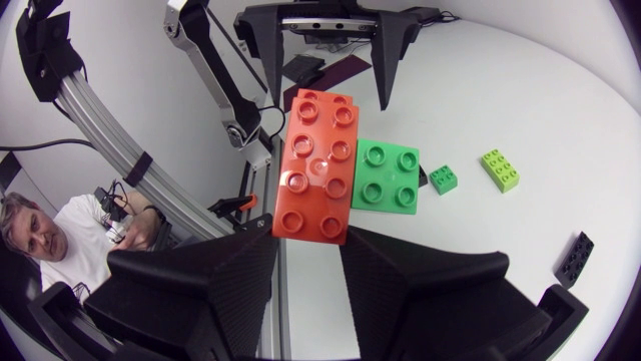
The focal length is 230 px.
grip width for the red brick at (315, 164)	30 mm
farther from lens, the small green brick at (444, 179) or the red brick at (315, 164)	the small green brick
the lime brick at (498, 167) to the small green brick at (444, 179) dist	85 mm
